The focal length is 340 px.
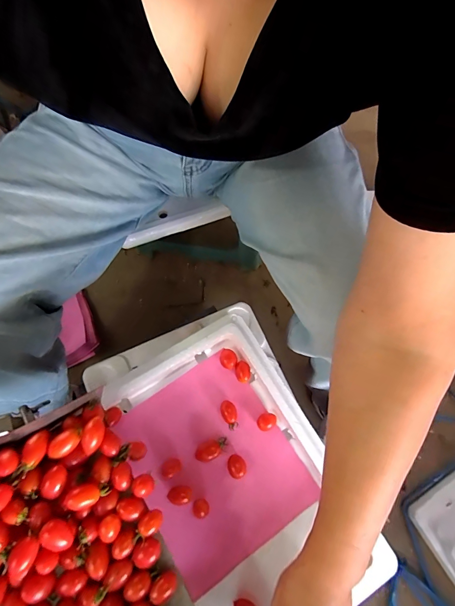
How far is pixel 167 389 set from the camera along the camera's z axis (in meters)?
0.457

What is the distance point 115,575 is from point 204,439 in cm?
16.3

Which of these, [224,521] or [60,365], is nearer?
[224,521]

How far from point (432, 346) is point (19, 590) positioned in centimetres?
40.2

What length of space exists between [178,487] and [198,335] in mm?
190

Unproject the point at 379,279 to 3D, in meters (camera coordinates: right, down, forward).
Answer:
(0.105, -0.016, 0.233)

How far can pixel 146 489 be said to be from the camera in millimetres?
343

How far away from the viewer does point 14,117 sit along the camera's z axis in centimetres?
93.7

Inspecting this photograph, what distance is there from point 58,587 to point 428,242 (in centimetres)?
42.3

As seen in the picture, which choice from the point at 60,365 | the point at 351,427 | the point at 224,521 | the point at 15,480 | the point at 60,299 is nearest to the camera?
the point at 351,427

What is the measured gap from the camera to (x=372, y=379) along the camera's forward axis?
256 mm

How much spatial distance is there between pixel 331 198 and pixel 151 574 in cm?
42.3

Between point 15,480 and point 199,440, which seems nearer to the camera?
point 15,480

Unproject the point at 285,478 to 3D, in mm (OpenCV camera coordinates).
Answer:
(74, 224, 429)

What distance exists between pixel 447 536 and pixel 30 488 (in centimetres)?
69.2

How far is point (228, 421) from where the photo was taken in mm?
438

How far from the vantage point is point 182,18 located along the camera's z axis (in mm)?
226

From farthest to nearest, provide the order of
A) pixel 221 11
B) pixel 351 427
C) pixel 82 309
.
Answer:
pixel 82 309 → pixel 351 427 → pixel 221 11

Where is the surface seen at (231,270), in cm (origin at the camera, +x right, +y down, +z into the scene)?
(0.9, -7.7, 80.4)

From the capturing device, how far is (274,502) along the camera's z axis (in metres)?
0.420

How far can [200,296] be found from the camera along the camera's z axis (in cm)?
78.2

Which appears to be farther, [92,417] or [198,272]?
[198,272]

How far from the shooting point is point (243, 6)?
0.215 metres
